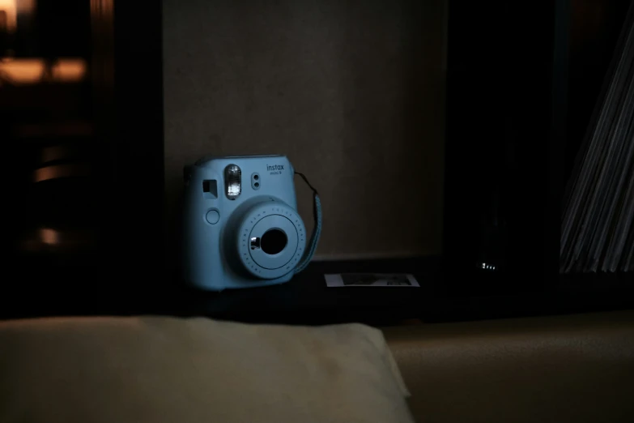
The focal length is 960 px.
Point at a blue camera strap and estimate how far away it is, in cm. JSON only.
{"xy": [315, 229], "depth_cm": 88.6}
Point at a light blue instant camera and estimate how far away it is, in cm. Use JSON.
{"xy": [243, 224], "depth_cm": 83.8}
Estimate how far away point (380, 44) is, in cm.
99.4
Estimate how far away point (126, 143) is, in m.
0.79
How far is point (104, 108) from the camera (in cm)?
78.6
